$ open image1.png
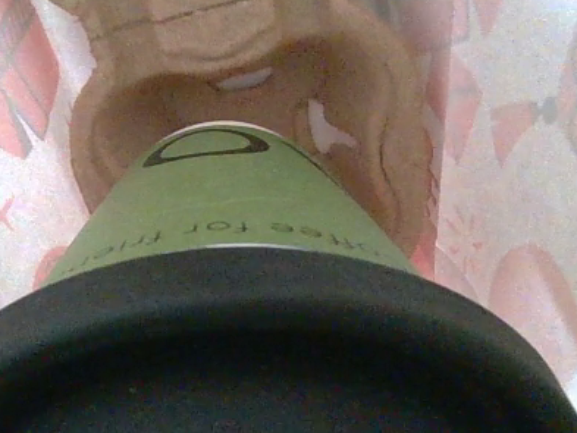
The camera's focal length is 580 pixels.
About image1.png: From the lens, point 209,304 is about 54 mm away.
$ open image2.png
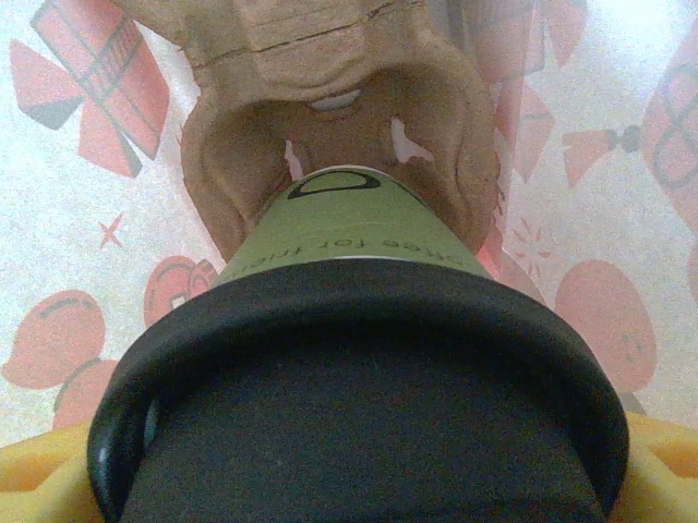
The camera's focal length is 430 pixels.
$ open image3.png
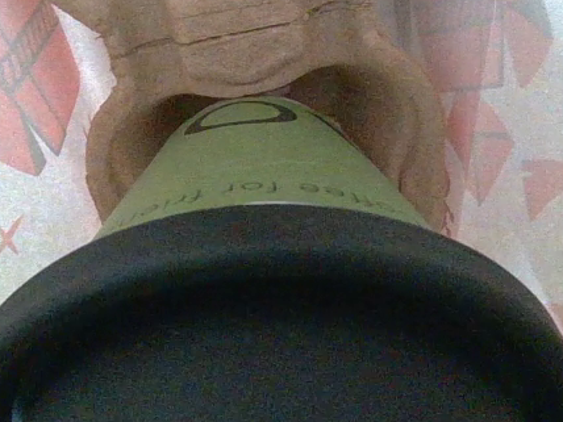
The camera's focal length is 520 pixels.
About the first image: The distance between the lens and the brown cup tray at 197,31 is 138 mm.
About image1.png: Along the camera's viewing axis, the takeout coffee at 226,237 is 67 mm out.
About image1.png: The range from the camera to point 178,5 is 136 mm.
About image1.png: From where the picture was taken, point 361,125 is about 152 mm away.
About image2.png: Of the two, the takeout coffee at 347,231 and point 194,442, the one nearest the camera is point 194,442.
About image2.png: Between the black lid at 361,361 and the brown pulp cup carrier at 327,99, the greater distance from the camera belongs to the brown pulp cup carrier.
